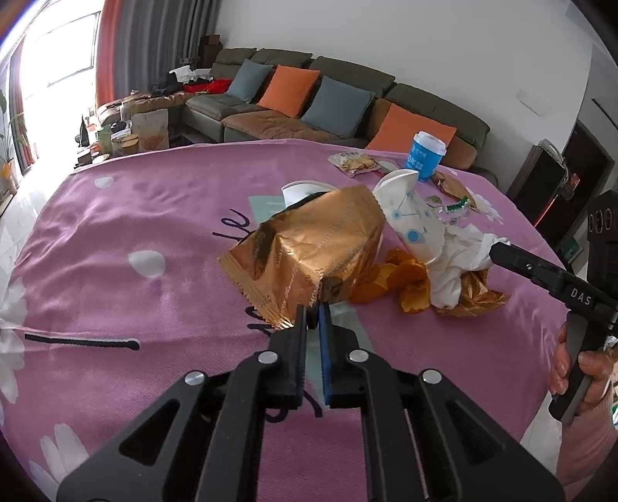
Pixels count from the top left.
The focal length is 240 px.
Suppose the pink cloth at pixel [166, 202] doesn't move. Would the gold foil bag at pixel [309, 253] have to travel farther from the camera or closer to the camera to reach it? farther
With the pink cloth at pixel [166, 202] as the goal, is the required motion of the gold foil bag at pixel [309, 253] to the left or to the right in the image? left
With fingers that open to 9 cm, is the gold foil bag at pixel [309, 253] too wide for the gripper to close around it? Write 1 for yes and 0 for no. 0
